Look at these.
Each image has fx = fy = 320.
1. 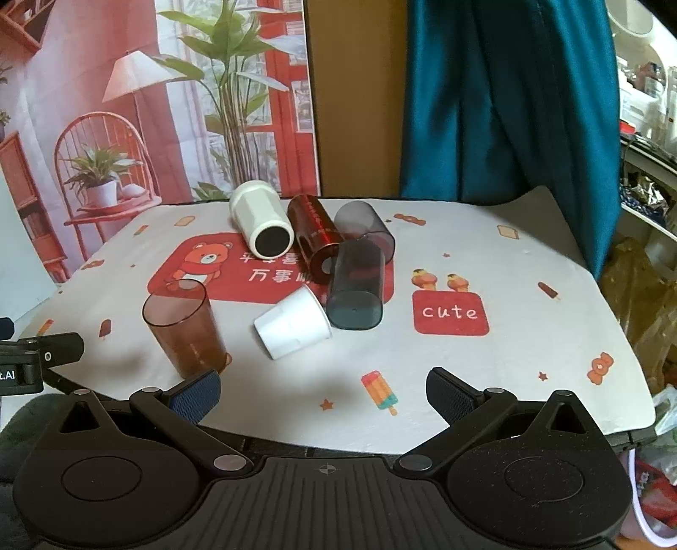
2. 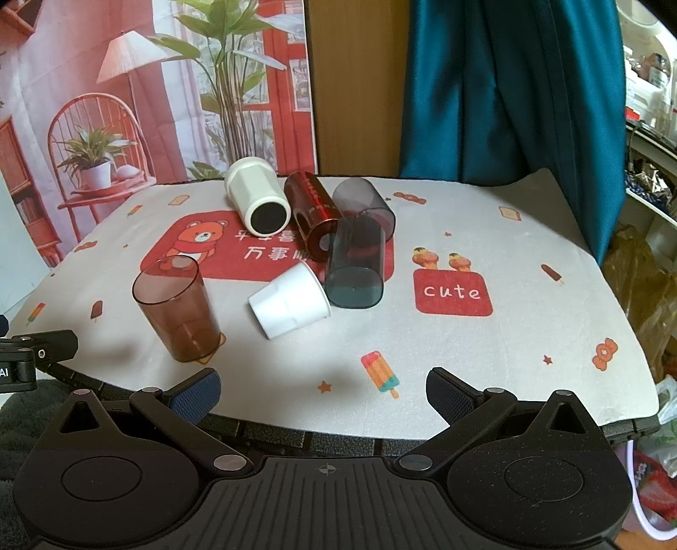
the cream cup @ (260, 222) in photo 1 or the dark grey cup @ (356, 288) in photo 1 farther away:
cream cup
